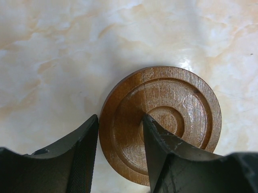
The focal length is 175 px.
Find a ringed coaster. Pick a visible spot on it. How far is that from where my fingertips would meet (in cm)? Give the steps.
Where the fingertips would meet: pixel (120, 119), depth ≈ 14.9 cm
Ringed coaster: pixel (180, 104), depth ≈ 14.8 cm
Ahead = object depth - fingertip depth = 14.8 - 14.9 = -0.1 cm
Right of the fingertips ≈ 5.1 cm
Down from the fingertips ≈ -1.2 cm
Distance = √(ahead² + right² + down²) = √((-0.1)² + 5.1² + (-1.2)²) = 5.2 cm
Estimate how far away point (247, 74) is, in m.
0.16
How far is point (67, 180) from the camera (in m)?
0.06
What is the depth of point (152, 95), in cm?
14.6
